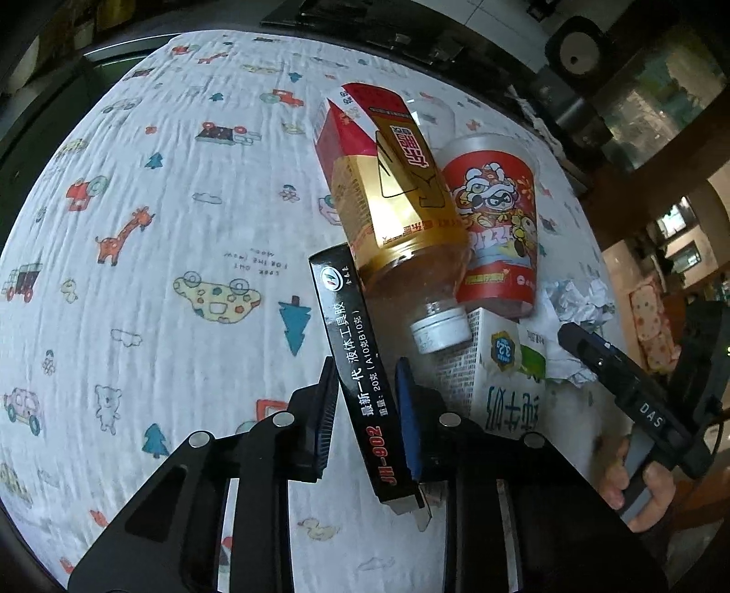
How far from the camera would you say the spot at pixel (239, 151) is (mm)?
179
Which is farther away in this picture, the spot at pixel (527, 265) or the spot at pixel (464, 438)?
spot at pixel (527, 265)
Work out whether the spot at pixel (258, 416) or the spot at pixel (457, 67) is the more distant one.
spot at pixel (457, 67)
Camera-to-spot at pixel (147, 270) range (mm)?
127
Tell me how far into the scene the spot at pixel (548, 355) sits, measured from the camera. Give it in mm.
165
